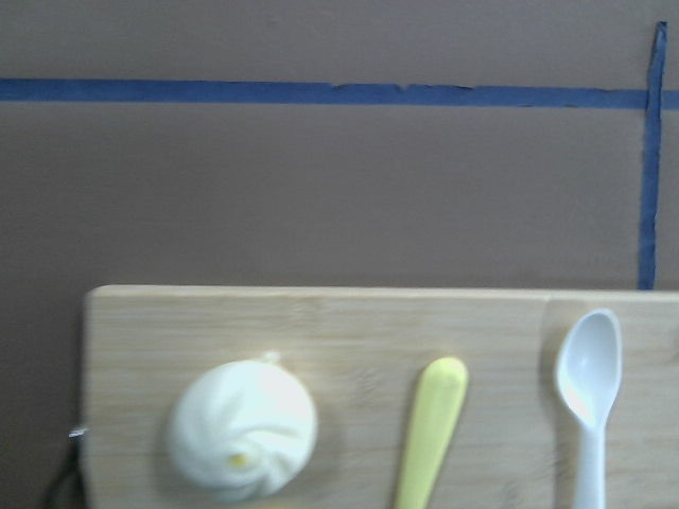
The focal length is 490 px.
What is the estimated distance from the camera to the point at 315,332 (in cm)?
22.2

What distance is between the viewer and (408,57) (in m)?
0.23

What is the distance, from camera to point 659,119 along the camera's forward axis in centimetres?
25.2

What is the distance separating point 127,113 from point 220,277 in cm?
8.4

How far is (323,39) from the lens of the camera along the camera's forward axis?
0.749 ft

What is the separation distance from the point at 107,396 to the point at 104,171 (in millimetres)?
100

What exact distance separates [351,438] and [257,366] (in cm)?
5.9

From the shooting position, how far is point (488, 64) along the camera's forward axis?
23.9 centimetres

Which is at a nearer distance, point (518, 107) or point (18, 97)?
point (18, 97)

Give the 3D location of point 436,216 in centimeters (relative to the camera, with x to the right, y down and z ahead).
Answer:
(4.7, -2.0, 24.2)

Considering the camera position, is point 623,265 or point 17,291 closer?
point 17,291

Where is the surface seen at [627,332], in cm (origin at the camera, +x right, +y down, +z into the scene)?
(14.3, 3.7, 24.5)

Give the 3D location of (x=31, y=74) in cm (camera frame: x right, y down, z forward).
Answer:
(-13.4, -8.0, 21.4)

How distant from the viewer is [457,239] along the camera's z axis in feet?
0.80

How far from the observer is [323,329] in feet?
0.73

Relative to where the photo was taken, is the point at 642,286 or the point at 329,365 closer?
the point at 329,365

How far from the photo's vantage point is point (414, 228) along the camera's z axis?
241 millimetres

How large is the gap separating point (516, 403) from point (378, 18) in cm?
19.5

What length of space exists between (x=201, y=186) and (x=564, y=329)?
187 mm

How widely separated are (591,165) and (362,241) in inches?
4.86

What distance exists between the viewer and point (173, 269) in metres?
0.23
